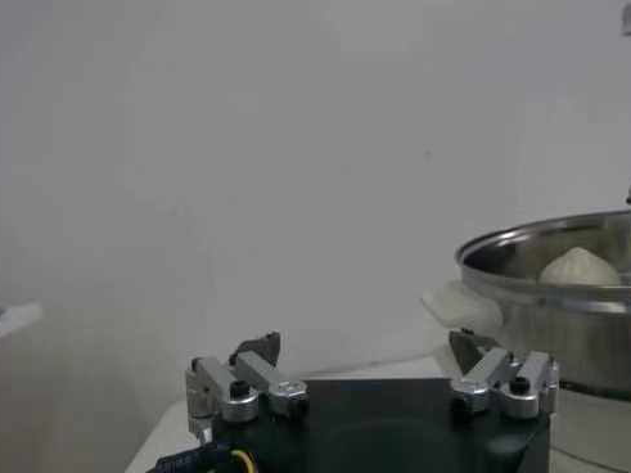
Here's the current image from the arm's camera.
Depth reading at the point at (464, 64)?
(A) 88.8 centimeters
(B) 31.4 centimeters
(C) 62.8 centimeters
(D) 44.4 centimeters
C
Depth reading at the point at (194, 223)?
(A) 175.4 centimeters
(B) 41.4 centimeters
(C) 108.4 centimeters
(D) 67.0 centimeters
D
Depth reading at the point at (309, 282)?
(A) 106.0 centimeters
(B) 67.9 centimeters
B
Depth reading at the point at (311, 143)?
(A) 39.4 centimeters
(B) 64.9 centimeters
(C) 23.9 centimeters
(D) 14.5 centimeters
B
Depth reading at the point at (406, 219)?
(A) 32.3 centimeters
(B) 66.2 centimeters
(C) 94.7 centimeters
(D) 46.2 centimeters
B
